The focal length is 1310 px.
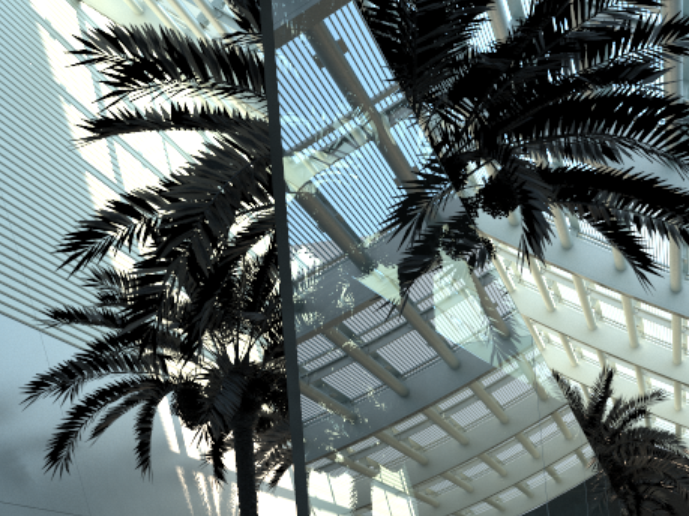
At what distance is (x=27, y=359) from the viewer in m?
16.8

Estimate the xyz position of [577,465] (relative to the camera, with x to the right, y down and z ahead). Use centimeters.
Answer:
(143, 127, 796)

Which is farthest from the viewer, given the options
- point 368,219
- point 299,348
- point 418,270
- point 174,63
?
point 174,63

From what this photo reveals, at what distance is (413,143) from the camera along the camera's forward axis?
343cm

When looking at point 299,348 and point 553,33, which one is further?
point 553,33

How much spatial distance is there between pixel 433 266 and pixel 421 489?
0.76 meters

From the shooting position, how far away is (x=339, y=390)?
2.31 metres

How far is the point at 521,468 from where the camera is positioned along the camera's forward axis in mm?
4923

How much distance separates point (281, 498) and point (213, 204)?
655 inches

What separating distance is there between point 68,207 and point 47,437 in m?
4.91

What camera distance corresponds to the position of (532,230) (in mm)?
7989

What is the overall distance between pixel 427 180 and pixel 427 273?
0.31 metres

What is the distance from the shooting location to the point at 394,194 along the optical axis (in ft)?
10.1

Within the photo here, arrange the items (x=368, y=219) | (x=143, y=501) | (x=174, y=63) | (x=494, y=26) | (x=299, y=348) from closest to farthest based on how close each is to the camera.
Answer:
(x=299, y=348) → (x=368, y=219) → (x=174, y=63) → (x=494, y=26) → (x=143, y=501)

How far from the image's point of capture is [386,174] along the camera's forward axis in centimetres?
301

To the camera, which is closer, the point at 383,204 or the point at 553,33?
the point at 383,204

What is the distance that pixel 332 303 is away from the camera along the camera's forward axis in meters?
2.35

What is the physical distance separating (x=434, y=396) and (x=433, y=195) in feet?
2.11

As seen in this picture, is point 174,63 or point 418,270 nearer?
point 418,270

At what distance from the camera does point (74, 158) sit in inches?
847

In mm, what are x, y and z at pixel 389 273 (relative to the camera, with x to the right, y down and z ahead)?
(98, 35, 2889)

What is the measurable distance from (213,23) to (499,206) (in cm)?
1215

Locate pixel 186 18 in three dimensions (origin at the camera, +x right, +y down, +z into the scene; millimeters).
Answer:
(-2393, -3639, 22027)
